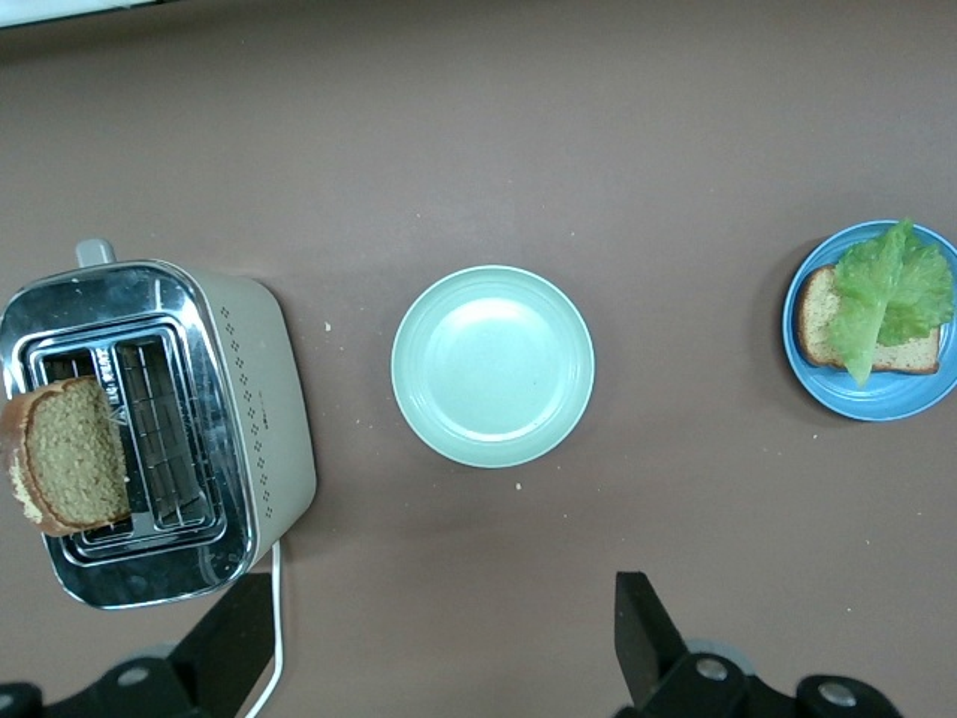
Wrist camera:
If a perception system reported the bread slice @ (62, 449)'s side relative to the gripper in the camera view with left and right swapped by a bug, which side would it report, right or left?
right

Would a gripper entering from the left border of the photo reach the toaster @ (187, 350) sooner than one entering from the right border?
yes

